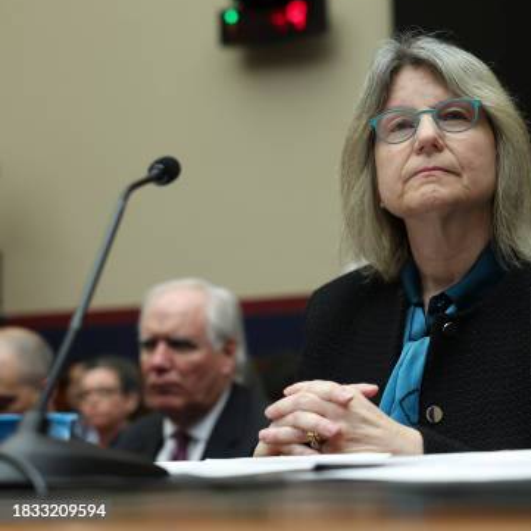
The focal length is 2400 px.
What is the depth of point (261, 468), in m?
2.19
